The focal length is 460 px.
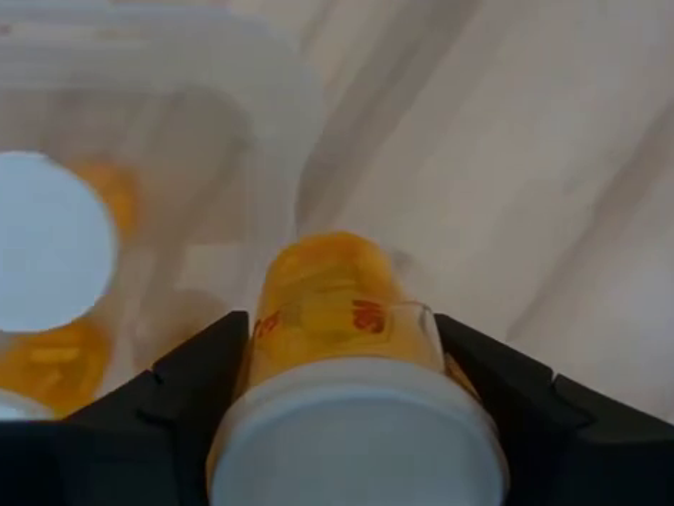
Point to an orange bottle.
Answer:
[336, 319]

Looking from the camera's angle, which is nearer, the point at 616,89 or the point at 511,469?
the point at 511,469

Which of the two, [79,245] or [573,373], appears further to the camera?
[573,373]

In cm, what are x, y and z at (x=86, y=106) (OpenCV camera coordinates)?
(-8.3, -4.8, 14.6)

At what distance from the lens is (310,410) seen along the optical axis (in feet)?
0.20

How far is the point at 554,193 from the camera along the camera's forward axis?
214mm

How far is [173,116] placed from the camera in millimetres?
156

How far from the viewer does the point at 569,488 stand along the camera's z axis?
0.199 ft

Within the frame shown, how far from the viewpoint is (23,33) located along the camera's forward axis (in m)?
0.14

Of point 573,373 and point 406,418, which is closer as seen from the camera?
point 406,418

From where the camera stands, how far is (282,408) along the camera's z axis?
60 millimetres

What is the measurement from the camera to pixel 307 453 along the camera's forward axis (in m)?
0.06

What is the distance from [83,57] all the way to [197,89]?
37 mm

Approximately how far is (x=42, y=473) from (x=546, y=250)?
0.22 meters

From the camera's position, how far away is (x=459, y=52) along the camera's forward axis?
18.2 cm

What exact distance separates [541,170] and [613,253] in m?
0.06

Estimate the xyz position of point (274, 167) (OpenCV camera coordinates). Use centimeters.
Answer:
(-2.3, -3.2, 17.2)
